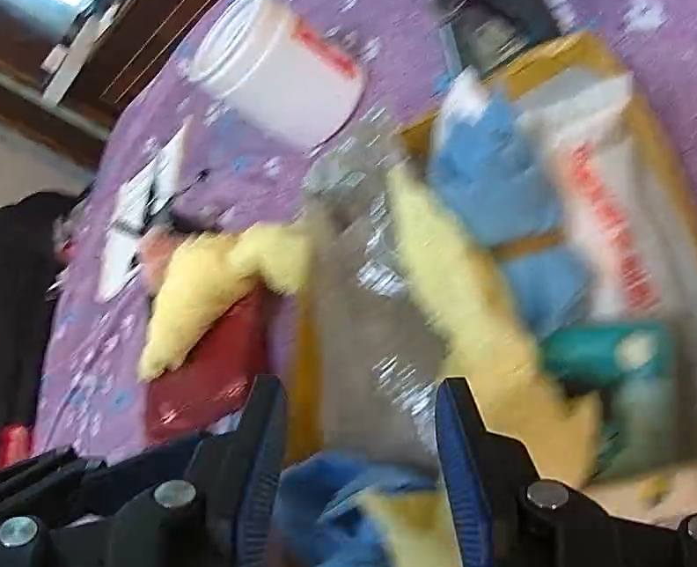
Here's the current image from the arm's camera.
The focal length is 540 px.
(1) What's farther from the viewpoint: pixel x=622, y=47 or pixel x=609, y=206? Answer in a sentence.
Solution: Ranking pixel x=622, y=47 and pixel x=609, y=206 by depth, the farther comes out as pixel x=622, y=47.
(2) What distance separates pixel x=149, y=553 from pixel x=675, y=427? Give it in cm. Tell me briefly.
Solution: Straight-line distance, pixel x=149, y=553 to pixel x=675, y=427: 14.6 cm.
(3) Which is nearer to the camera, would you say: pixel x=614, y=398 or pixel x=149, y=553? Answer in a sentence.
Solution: Out of pixel x=614, y=398 and pixel x=149, y=553, closest to the camera is pixel x=149, y=553.
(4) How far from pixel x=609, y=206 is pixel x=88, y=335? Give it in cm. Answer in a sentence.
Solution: The estimated distance from pixel x=609, y=206 to pixel x=88, y=335 is 62.3 cm.
